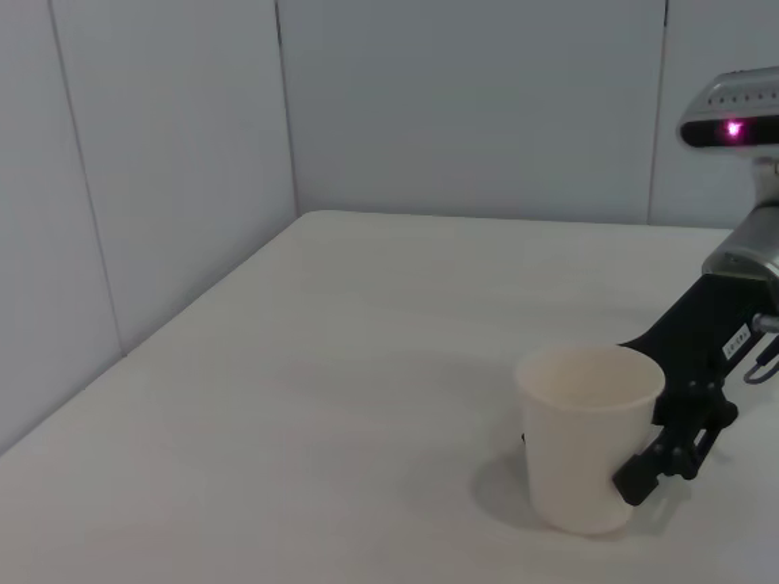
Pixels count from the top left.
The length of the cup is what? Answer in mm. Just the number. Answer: 96
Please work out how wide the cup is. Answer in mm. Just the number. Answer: 61
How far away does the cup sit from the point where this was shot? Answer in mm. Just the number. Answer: 417
